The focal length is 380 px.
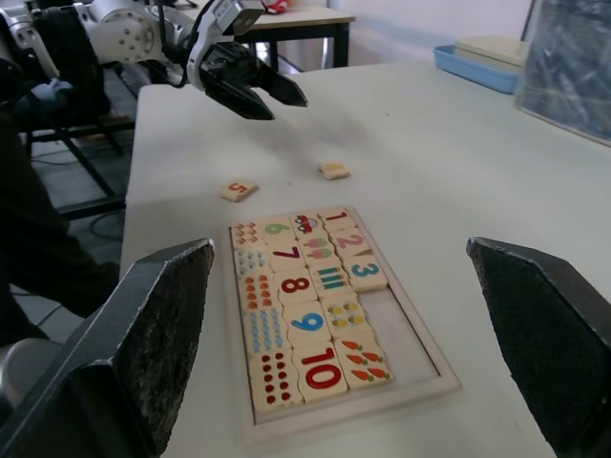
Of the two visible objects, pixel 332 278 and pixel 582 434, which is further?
pixel 332 278

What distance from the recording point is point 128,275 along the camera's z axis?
7.1 centimetres

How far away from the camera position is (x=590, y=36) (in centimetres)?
45.0

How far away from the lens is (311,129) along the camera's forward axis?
20.85 inches

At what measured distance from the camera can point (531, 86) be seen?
0.539 m

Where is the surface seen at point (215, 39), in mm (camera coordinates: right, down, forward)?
(-95, -197, 388)

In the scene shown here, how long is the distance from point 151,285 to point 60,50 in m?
0.401

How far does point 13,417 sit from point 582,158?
55.1 centimetres

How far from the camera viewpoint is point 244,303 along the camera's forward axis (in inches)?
10.60

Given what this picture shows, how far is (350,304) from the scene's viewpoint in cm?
26.4

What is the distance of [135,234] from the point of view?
0.349m

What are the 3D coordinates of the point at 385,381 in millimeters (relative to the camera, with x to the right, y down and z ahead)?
(47, 92, 217)

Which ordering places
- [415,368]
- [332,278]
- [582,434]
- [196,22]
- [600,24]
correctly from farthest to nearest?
[600,24] → [196,22] → [332,278] → [415,368] → [582,434]

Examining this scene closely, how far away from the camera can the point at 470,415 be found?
0.665ft

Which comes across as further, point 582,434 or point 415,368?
point 415,368

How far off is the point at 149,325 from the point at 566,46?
0.611 meters

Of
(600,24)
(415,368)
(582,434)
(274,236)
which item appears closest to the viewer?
(582,434)

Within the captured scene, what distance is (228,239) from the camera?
0.336 m

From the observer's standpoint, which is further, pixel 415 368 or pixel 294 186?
pixel 294 186

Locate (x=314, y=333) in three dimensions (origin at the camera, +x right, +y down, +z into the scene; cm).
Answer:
(0.6, 7.1, 24.5)

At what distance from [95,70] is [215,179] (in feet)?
0.537

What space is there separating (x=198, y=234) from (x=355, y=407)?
0.689 ft

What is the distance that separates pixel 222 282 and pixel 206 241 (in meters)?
0.200
